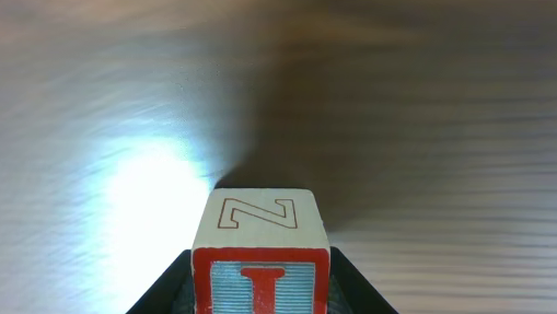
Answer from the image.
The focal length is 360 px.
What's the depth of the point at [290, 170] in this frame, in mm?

103 millimeters

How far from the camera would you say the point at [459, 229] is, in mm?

108 millimeters

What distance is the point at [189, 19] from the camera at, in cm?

9.0 centimeters

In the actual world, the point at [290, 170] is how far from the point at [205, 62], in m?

0.038 meters

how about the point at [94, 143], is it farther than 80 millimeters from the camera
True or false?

True

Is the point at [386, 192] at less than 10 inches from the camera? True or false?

True

